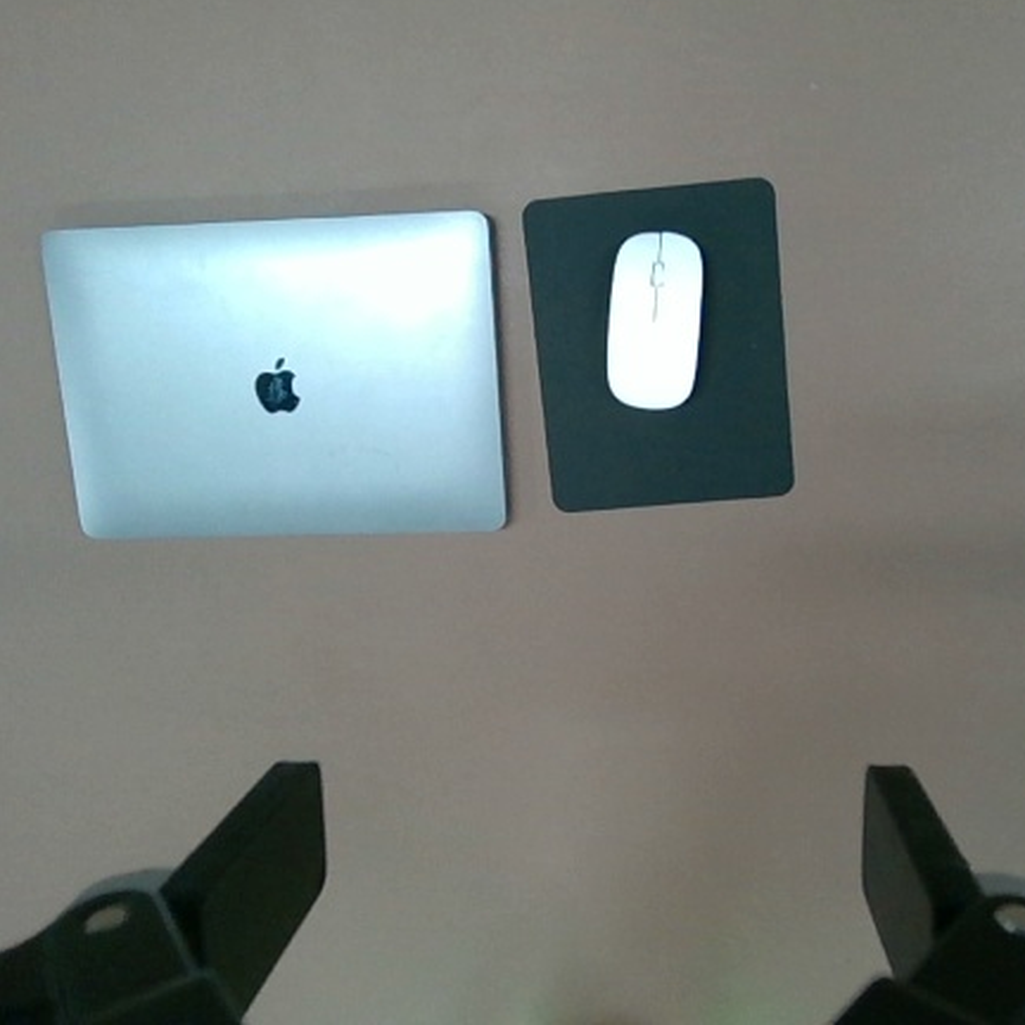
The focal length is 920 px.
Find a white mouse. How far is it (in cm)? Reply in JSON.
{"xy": [656, 278], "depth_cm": 58.3}
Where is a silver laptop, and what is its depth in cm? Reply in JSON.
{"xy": [271, 378], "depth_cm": 62.1}
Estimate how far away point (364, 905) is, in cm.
69.0
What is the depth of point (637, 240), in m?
0.59
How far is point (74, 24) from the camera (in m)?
0.59
